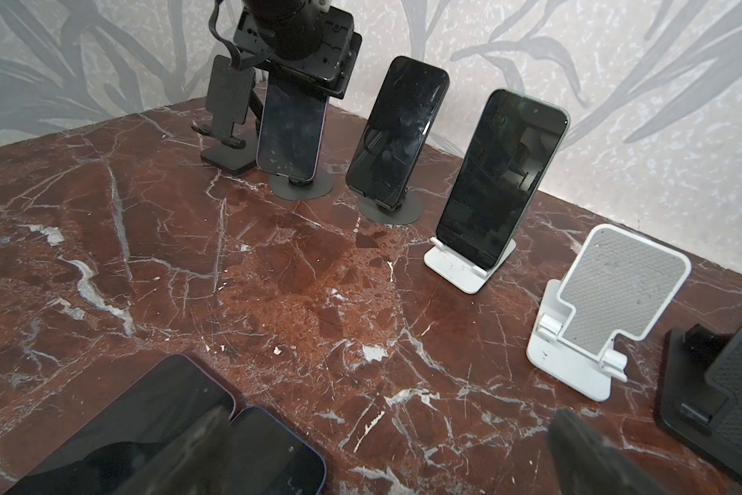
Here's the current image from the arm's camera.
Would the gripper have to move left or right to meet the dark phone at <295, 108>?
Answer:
Should be left.
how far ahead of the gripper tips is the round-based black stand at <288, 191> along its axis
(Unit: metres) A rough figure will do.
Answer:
Approximately 0.33 m.
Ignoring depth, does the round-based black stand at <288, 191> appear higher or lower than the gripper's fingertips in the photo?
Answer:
In the photo, the round-based black stand at <288, 191> appears higher than the gripper's fingertips.
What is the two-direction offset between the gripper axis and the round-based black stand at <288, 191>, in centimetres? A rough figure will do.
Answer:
It's 13 cm left and 4 cm down.
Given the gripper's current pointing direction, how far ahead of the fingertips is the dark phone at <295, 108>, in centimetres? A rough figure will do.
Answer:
Approximately 32 cm.
